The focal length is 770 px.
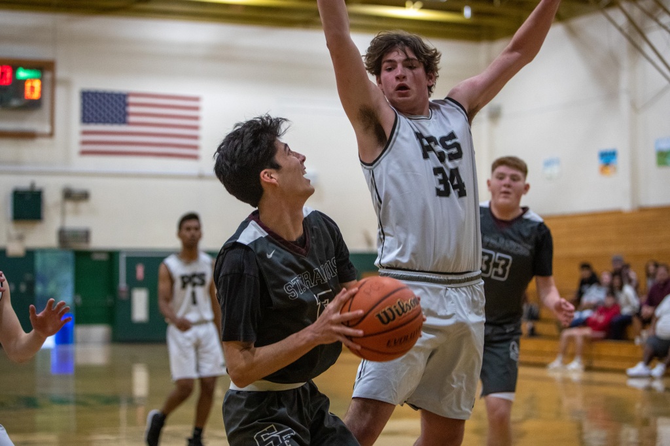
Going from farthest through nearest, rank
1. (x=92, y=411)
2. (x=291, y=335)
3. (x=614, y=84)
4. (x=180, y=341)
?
(x=614, y=84) > (x=92, y=411) > (x=180, y=341) > (x=291, y=335)

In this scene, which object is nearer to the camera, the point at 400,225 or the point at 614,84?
the point at 400,225

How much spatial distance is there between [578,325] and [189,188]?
11.1 metres

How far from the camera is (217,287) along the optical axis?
2.96 meters

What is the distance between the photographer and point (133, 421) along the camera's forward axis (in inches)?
321

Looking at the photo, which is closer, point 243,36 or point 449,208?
point 449,208

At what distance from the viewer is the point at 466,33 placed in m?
22.5

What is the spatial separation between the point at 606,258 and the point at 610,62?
484 cm

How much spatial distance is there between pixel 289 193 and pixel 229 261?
1.23 feet

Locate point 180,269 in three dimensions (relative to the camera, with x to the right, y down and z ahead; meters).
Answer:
(-1.56, 0.47, 7.77)

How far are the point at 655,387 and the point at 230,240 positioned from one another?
31.4ft

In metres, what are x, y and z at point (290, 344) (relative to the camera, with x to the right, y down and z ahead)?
(-0.16, 0.43, 2.71)

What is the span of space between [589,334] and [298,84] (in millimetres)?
11264

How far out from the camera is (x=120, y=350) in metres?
18.6

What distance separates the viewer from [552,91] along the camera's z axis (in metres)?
20.4

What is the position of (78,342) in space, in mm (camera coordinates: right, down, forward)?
(-6754, 3140, 20203)

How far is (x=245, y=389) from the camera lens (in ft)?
9.86

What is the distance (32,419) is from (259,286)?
6.44m

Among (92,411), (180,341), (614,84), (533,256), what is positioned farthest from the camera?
(614,84)

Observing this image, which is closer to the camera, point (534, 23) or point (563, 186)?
point (534, 23)

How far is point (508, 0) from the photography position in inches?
795

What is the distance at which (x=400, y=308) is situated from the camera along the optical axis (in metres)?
2.78

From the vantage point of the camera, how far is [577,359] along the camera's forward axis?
45.1 feet
